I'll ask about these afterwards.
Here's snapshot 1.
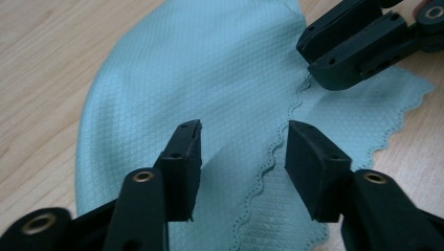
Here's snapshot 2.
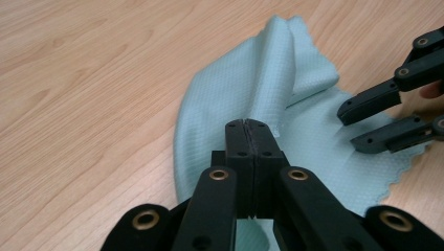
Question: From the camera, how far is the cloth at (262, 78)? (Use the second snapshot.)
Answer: 155 mm

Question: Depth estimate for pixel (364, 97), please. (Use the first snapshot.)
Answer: 125 mm

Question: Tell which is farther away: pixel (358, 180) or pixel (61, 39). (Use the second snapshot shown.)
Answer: pixel (61, 39)

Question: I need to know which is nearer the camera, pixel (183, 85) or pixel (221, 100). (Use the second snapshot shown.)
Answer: pixel (221, 100)

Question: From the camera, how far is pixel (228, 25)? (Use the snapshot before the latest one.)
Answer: 136 mm

